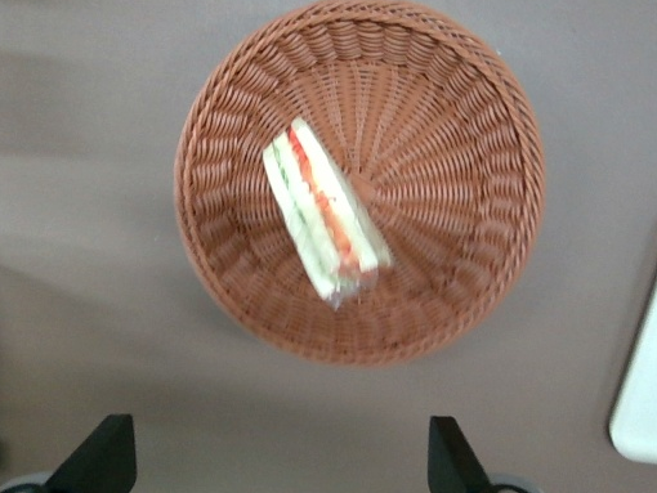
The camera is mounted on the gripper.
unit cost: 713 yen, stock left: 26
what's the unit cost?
The unit cost is 713 yen.
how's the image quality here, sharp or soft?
A bit soft, slightly blurry
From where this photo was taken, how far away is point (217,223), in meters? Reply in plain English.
Point (217,223) has a depth from the camera of 0.434 m.
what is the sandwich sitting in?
It's sitting in a round woven basket.
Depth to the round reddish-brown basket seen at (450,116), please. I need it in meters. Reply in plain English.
The depth at the round reddish-brown basket seen at (450,116) is 0.423 m.
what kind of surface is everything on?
It's a plain, smooth grey surface.
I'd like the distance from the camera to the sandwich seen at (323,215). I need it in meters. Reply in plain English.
The z-distance from the camera to the sandwich seen at (323,215) is 0.358 m.
